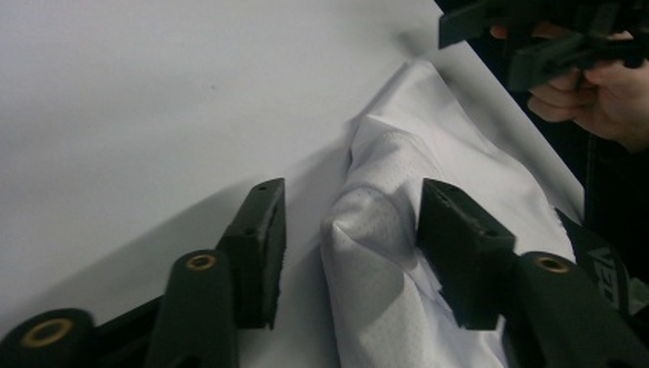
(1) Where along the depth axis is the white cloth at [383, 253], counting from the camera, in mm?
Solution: 100
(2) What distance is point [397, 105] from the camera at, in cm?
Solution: 19.2
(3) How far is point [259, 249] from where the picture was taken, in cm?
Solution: 6.8
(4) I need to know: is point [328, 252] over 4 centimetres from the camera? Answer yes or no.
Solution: Yes.
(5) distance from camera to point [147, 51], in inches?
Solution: 4.5
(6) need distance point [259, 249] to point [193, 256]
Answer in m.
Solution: 0.013
